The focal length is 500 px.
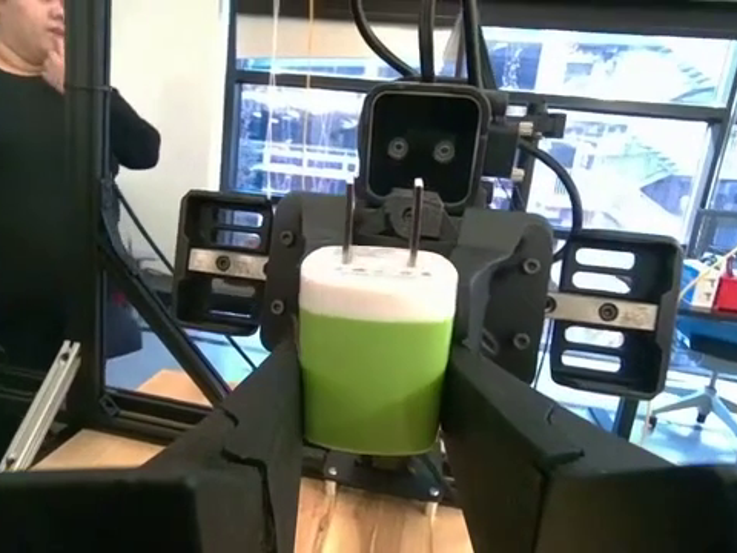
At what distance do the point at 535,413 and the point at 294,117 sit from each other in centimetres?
341.6

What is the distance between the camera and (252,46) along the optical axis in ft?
10.407

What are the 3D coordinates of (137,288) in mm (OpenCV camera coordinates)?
(-253, 13, 522)

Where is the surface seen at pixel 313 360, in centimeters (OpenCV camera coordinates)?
(-1.0, 1.6, 9.3)

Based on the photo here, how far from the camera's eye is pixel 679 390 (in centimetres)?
301.8

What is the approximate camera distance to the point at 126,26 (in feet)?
9.566

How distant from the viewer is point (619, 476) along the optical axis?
0.051 metres

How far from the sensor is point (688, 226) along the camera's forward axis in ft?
10.634

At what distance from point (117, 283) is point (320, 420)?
0.507 m

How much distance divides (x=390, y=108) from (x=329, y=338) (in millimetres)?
125

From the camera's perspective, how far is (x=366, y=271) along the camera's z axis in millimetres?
91

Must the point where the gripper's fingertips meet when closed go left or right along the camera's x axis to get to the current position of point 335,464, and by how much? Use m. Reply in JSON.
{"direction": "left", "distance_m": 0.038}

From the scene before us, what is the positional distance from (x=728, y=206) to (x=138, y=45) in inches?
150.49

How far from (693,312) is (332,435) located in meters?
2.324

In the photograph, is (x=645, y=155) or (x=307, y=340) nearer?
(x=307, y=340)

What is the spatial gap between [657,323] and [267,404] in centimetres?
14.3

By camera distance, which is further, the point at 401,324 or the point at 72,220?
the point at 72,220

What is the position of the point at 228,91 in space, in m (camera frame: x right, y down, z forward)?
(-0.944, -1.240, 3.245)

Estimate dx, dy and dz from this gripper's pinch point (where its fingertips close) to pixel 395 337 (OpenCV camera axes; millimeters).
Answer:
(3, -8, -20)

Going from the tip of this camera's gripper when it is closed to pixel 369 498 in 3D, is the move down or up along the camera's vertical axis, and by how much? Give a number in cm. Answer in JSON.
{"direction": "down", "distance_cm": 21.4}

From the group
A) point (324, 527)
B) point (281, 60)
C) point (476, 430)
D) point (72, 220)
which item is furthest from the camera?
point (281, 60)

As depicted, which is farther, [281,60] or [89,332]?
[281,60]

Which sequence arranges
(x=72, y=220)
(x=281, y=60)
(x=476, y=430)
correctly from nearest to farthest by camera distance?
(x=476, y=430)
(x=72, y=220)
(x=281, y=60)

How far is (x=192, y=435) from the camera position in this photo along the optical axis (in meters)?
0.064

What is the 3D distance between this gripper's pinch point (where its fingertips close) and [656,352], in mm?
109

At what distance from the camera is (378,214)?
187 millimetres

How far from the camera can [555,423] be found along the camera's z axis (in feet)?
0.233
